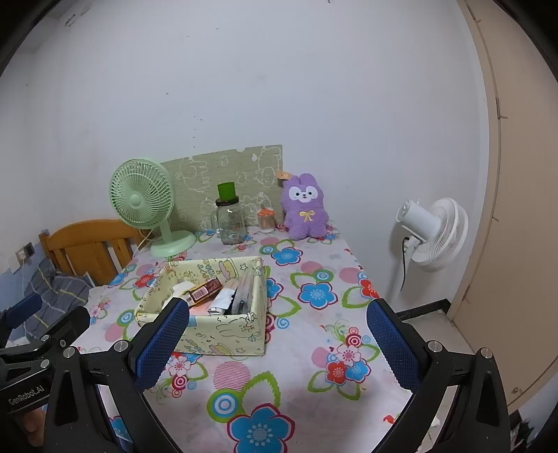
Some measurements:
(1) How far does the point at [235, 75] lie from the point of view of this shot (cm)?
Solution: about 55.4 cm
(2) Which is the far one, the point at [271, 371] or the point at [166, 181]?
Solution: the point at [166, 181]
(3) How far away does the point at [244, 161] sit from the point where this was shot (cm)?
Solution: about 69.4 cm
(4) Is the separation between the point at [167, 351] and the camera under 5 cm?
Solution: no
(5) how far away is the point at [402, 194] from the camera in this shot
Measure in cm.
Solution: about 75.5 cm
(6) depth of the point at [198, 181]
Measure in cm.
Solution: about 71.4 cm
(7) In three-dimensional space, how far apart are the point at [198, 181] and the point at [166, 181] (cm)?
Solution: about 20.5 cm
